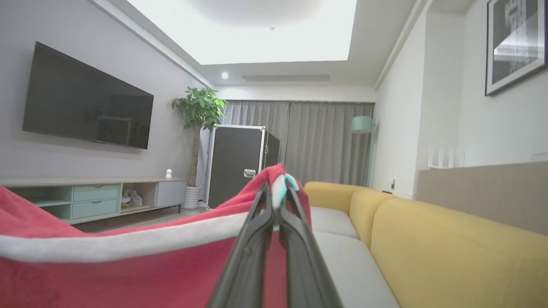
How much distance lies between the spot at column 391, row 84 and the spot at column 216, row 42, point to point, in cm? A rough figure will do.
230 centimeters

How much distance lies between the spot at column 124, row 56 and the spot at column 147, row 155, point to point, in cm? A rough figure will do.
119 centimeters

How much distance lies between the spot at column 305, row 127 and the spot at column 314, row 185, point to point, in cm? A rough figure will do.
132 centimeters

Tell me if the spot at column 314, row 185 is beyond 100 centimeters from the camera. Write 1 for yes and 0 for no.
1

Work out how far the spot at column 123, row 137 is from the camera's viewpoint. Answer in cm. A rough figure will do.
234 centimeters

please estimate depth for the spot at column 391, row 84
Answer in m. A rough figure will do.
2.56 meters

